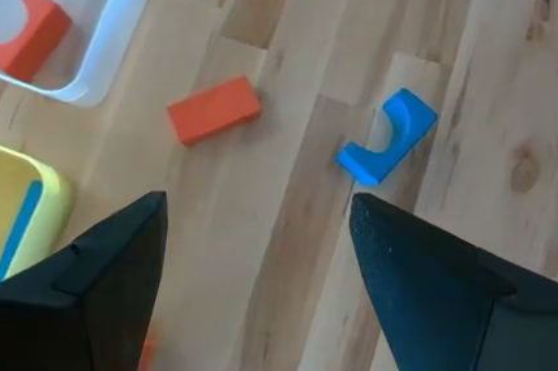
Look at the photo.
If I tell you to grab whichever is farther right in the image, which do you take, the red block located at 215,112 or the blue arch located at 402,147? the blue arch
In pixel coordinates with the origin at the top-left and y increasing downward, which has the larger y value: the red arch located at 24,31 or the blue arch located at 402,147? the blue arch
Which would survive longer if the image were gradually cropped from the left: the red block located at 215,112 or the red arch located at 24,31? the red block
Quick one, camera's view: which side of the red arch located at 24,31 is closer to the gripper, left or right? right
